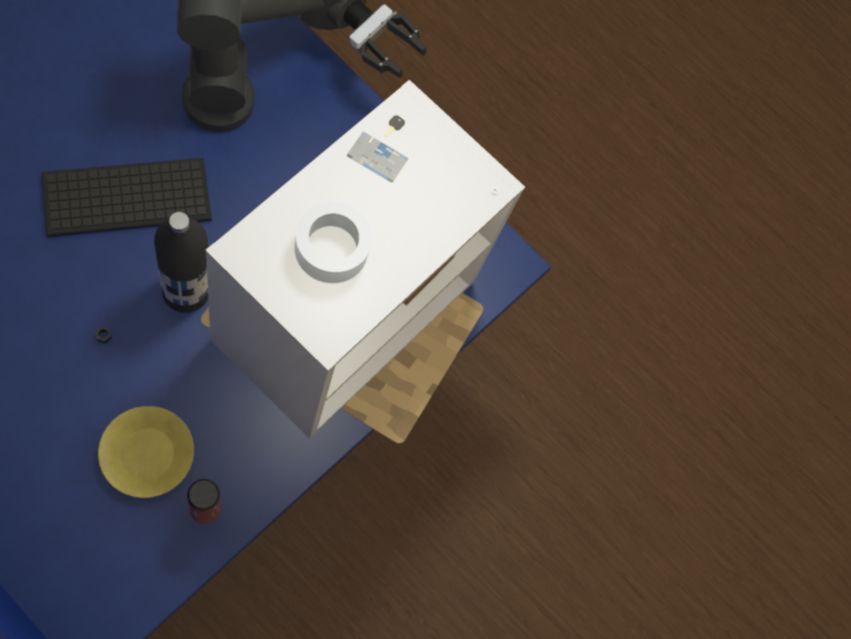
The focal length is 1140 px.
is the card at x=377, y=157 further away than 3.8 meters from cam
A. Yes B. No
B

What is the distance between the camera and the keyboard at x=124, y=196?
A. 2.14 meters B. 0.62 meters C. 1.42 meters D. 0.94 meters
A

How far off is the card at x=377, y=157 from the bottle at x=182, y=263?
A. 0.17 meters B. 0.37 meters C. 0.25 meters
B

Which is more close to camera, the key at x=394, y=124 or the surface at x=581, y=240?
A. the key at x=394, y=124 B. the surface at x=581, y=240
A

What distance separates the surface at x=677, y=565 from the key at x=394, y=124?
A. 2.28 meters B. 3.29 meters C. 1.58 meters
C

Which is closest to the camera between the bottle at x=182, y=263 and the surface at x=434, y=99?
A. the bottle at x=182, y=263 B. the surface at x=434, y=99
A

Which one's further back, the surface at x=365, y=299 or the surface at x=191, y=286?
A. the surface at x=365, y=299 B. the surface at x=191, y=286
B

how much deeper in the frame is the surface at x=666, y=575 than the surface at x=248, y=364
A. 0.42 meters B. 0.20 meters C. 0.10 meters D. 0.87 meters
D

